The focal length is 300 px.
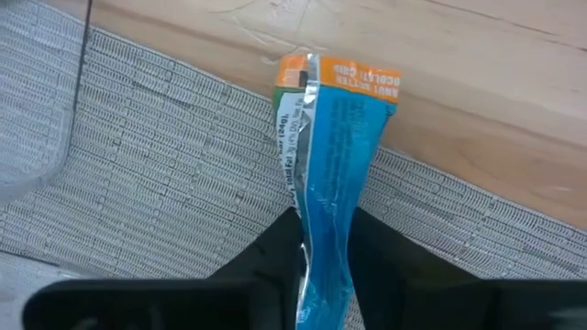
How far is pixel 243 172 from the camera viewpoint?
12.7cm

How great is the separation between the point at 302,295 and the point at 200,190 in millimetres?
65

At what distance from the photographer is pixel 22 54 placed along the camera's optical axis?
12.6cm

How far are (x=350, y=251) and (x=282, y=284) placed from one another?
40mm

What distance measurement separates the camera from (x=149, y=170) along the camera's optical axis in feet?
0.431

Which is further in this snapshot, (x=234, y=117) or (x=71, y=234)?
(x=71, y=234)

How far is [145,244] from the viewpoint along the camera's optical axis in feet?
0.458

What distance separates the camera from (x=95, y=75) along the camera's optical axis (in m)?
0.125

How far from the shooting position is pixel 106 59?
123 mm

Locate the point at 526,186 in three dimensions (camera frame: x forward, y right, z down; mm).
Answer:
(117, 92, 8)

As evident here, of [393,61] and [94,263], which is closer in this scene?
[393,61]

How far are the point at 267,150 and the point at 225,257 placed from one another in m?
0.053

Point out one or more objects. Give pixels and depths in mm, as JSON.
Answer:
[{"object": "blue granola bar", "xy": [335, 157], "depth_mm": 87}]

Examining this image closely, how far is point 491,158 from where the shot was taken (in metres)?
0.116

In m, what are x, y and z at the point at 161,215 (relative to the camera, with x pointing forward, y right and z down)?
(0.135, -0.060, 0.022)

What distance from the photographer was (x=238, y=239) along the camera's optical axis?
133mm

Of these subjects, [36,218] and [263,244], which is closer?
[263,244]

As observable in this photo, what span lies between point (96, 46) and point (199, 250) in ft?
0.320
